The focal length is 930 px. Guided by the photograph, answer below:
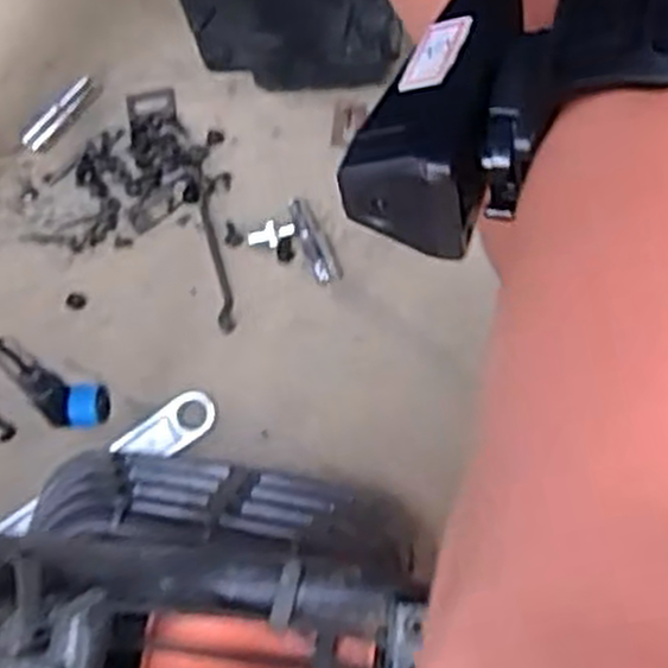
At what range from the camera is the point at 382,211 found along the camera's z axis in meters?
0.214

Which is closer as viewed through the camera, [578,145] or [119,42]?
[578,145]

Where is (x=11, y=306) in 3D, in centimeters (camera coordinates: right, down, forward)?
(-26.6, -2.4, 81.8)

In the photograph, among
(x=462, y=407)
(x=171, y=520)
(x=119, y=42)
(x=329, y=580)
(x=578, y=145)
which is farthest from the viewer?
(x=119, y=42)

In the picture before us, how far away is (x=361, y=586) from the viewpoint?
0.490m

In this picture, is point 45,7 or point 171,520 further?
point 45,7

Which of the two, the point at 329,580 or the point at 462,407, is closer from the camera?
the point at 329,580

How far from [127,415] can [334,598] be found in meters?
0.351

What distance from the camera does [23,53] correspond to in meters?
0.856

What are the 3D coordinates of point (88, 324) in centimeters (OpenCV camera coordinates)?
(-20.3, -0.9, 81.3)

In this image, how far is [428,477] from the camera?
2.526 feet

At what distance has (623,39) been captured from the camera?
168mm

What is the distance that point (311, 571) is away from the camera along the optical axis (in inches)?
19.24

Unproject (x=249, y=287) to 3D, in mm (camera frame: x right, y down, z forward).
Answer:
(-69, -40, 799)

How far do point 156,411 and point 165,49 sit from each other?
12.81 inches

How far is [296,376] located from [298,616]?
0.324 meters

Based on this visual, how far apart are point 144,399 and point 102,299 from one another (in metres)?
0.096

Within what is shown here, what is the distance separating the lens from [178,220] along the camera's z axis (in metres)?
0.817

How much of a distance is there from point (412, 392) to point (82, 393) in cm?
26.4

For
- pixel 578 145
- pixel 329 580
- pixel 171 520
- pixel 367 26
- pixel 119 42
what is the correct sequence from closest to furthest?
pixel 578 145
pixel 329 580
pixel 171 520
pixel 367 26
pixel 119 42

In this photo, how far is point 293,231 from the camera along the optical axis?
0.794 meters

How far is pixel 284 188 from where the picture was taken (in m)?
0.809

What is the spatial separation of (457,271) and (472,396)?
10.7 centimetres
